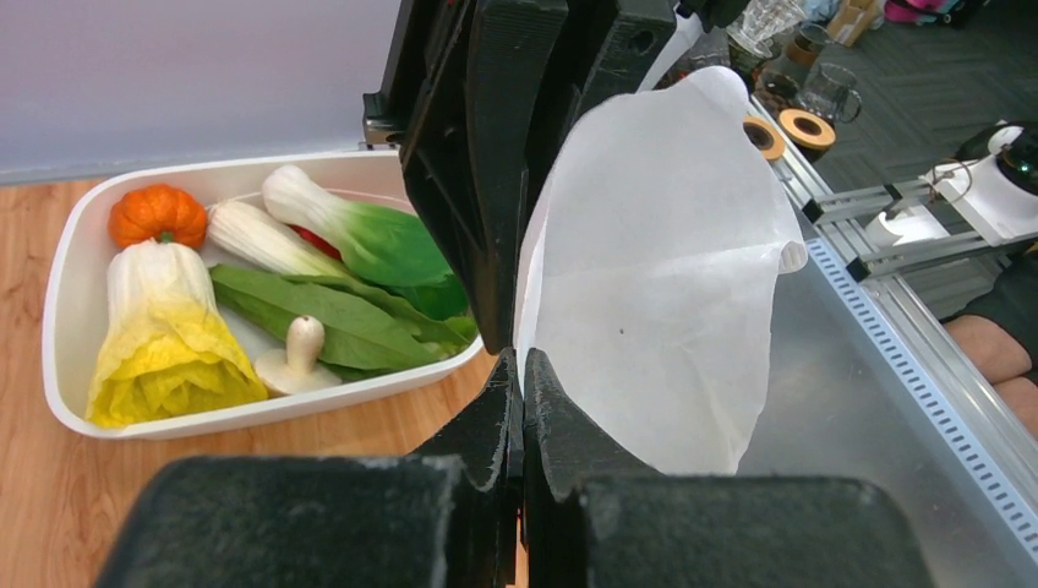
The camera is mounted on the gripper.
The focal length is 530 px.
true width of the small orange pumpkin	0.054 m.
larger camera distance the white tub or the small orange pumpkin	The white tub.
the small orange pumpkin at (157, 213)–the white tub at (365, 170) distance	0.202 m.
